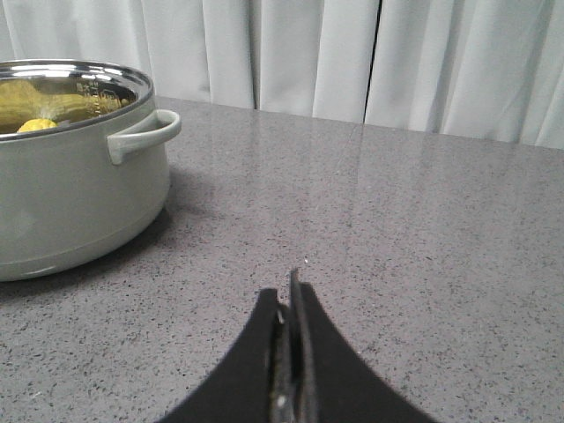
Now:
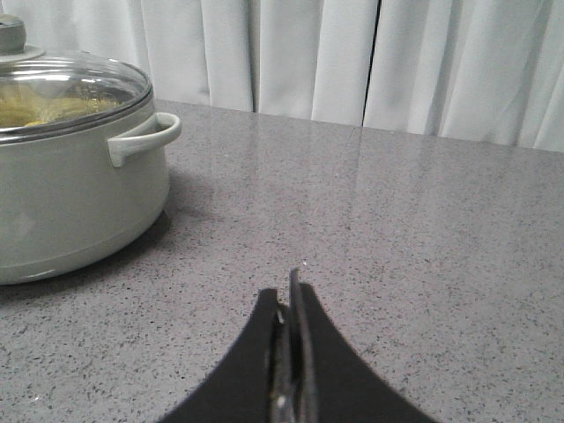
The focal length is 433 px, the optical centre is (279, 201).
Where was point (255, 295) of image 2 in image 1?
[256, 293]
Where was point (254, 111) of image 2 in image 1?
[255, 108]
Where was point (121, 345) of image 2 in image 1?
[122, 343]
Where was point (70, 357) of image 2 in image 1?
[71, 354]
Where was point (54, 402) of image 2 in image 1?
[55, 399]
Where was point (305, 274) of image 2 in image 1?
[306, 272]
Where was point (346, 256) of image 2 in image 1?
[348, 254]
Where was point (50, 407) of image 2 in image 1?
[51, 404]
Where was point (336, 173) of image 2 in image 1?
[337, 170]
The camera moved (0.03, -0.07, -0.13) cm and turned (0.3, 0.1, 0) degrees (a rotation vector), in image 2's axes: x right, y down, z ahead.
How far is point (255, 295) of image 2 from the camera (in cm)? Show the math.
In image 1: (256, 293)
Lens distortion: small
With the camera's turn undone = (256, 293) rotated by (-0.3, -0.1, 0) degrees = (255, 295)
Shift in x = 255 - 255 = 0 px, too small to triangulate
Depth by eye ≈ 36.7 cm
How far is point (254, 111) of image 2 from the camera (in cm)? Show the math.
In image 1: (255, 108)
Lens distortion: small
With the camera's turn undone = (255, 108) rotated by (-0.3, -0.1, 0) degrees = (254, 110)
Shift in y = 110 - 111 = -1 px, too small to triangulate
Depth by eye ≈ 79.6 cm
